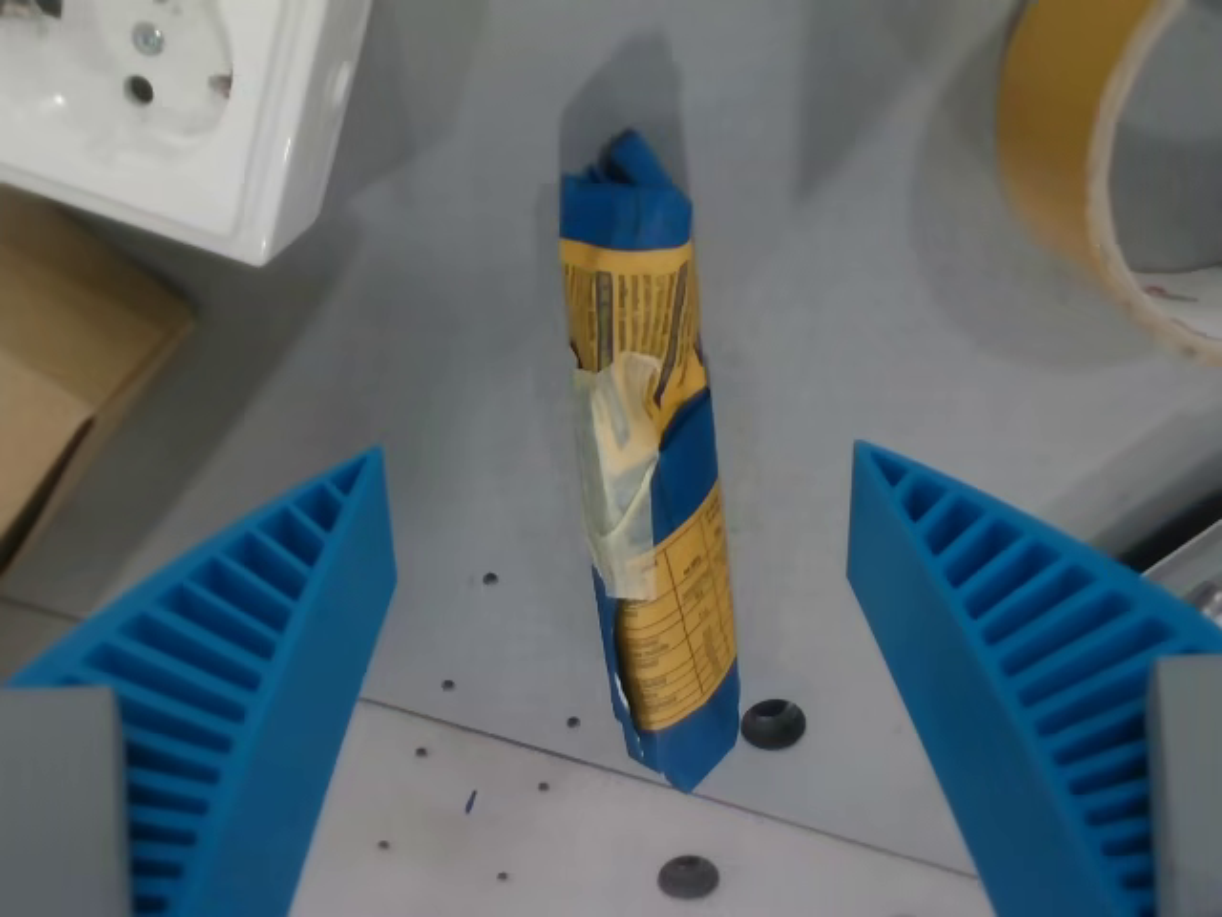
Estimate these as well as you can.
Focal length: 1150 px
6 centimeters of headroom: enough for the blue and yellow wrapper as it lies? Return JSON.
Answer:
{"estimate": true}
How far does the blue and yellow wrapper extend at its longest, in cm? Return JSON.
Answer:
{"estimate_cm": 15}
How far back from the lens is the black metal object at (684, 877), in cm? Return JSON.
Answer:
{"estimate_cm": 34}
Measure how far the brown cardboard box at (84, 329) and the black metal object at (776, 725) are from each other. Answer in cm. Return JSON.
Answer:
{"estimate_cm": 20}
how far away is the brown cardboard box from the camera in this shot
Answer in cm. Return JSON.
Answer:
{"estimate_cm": 23}
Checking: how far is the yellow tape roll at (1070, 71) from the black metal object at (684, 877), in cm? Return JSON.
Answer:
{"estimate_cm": 24}
